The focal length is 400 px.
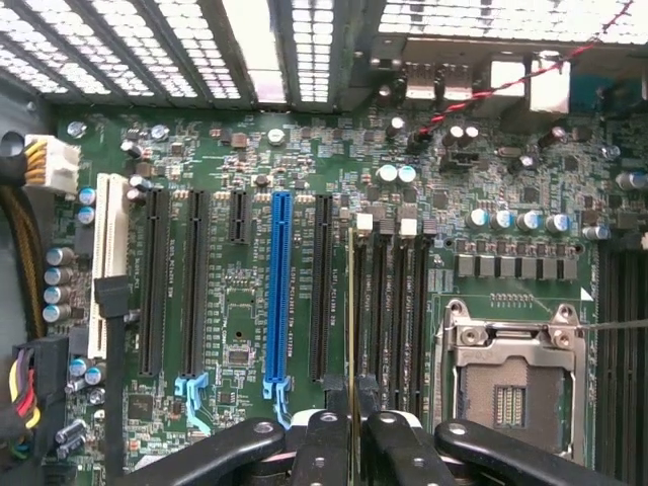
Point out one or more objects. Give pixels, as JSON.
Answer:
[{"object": "ram", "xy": [353, 305]}]

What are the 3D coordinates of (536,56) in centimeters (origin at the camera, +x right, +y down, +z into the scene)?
(9.4, -8.5, 17.4)

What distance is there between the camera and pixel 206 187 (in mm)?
201

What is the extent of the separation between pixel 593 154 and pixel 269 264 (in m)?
0.175

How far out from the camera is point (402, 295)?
0.197 metres

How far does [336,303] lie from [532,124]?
0.128m

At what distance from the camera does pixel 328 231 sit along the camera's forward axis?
7.60 inches

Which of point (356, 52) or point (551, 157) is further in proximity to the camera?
point (551, 157)

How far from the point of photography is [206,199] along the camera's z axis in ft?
0.637

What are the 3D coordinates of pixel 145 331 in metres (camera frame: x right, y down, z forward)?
(-0.085, 0.040, 0.189)

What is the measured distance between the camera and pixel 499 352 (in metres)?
0.193

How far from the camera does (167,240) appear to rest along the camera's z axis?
198 mm

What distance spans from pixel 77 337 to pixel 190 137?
0.114 m

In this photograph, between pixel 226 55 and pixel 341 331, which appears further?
pixel 341 331

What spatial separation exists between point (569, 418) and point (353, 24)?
0.205 meters

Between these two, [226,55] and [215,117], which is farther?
[215,117]

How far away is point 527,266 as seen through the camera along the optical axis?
0.639 feet

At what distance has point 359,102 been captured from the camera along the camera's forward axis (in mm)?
203
